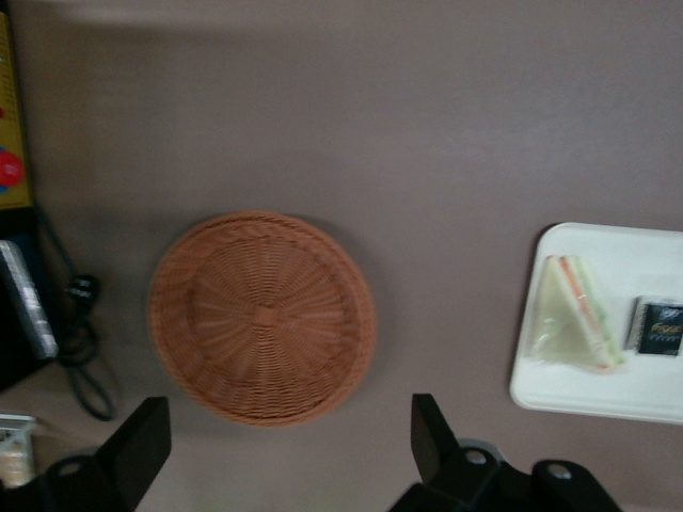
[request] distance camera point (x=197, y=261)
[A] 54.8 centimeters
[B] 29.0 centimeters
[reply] [A] 54.8 centimeters
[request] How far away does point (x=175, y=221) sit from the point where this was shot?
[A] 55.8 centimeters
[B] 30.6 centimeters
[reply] [A] 55.8 centimeters
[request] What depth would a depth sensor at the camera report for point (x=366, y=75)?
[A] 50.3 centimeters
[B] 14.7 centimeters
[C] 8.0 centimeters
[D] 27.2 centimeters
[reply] [A] 50.3 centimeters
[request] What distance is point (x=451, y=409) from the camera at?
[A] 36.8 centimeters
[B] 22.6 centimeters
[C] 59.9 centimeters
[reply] [C] 59.9 centimeters
